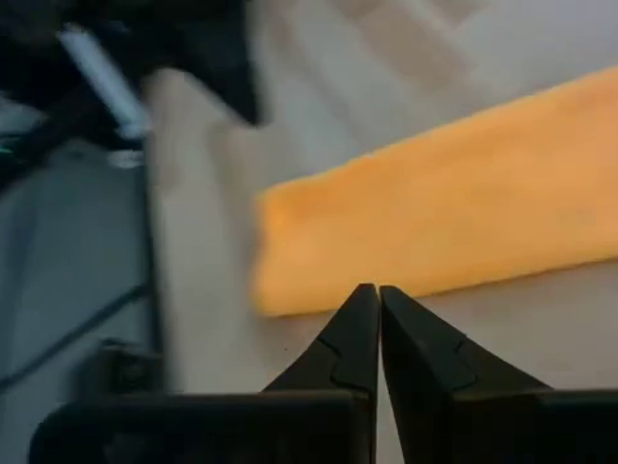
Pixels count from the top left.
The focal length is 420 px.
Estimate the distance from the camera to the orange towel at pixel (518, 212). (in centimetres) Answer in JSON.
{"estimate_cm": 20.7}
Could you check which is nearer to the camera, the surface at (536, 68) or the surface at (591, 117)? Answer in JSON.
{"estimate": "surface at (591, 117)"}
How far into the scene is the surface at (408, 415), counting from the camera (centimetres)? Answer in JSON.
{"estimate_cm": 7.8}
